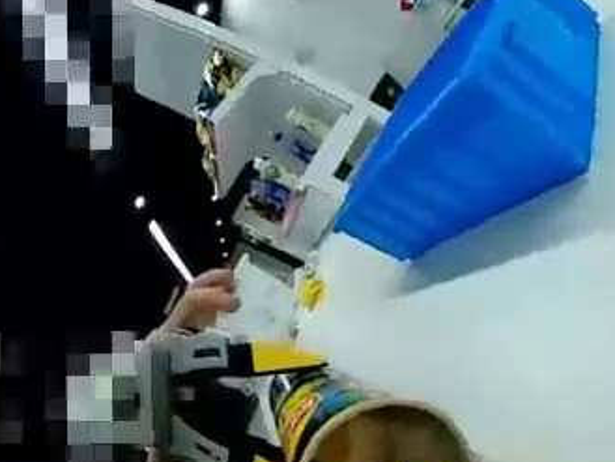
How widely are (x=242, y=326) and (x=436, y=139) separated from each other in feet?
3.81

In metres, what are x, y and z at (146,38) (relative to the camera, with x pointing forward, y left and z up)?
(1.488, 0.754, 0.840)

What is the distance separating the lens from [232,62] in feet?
4.50

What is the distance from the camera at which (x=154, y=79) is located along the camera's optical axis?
5.872ft

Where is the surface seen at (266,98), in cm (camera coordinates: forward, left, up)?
(144.7, 17.6, 50.2)

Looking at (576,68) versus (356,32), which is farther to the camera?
(356,32)

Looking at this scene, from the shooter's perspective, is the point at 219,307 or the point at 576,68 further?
the point at 219,307

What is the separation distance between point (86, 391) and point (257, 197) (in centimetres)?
142.7

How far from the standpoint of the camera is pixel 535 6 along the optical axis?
159 millimetres

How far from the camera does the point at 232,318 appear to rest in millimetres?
1255

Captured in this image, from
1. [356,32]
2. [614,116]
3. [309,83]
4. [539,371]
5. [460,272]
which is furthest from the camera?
[356,32]

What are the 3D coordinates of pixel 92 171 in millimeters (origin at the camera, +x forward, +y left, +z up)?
(3331, 2080, 610)

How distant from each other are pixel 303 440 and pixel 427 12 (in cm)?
296.8

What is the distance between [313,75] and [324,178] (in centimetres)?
40.1

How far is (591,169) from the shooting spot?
148mm

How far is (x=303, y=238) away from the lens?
5.625ft

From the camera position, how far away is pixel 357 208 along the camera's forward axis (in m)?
0.29

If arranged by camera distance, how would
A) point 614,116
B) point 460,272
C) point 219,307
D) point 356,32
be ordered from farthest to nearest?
point 356,32 → point 219,307 → point 460,272 → point 614,116

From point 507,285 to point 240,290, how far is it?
3.823 feet

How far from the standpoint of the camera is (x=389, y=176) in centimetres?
23.1

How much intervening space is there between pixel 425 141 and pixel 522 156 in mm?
49

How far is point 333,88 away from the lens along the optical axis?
1.33 metres

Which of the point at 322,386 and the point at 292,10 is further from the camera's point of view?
the point at 292,10
